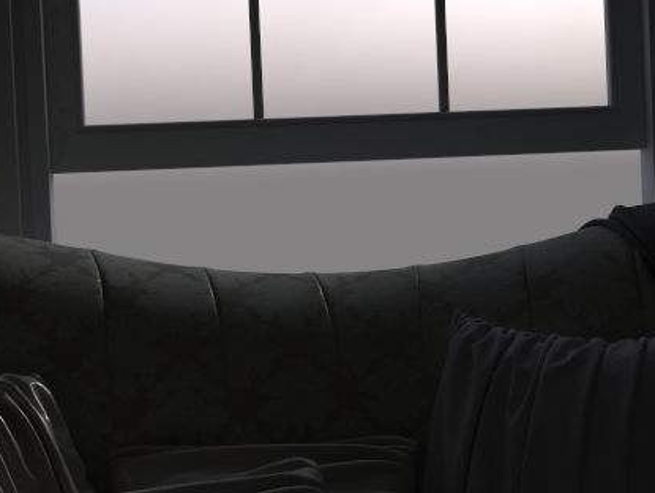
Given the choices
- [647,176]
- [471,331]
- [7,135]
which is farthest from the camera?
[647,176]

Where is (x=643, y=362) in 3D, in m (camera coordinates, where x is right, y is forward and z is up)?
(0.52, 2.28, -0.19)

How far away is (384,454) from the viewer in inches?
95.6

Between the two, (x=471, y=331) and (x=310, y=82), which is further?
(x=310, y=82)

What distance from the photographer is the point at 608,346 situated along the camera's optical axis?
7.76 ft

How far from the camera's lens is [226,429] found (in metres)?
2.50

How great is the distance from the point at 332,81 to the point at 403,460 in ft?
3.53

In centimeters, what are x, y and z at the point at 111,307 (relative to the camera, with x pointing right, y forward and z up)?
(-39, 255, -11)

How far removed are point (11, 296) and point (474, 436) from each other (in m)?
0.85

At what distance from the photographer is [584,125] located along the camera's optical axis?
3.22 meters

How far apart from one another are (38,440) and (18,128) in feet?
3.23

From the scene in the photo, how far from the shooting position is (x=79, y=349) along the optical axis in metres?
2.50

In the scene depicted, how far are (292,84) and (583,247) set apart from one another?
84 centimetres

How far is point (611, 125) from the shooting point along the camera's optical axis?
127 inches

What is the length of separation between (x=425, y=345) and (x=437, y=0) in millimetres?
966

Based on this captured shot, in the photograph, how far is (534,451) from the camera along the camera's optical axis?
2.25 m

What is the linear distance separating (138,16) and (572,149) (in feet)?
3.40

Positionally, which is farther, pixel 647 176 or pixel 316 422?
pixel 647 176

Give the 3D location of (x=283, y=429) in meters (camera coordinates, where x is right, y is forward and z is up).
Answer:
(-0.08, 2.53, -0.33)

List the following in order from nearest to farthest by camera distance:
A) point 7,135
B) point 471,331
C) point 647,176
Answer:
point 471,331
point 7,135
point 647,176

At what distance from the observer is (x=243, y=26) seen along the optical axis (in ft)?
10.4

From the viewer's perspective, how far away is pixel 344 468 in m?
2.39

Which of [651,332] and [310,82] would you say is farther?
[310,82]
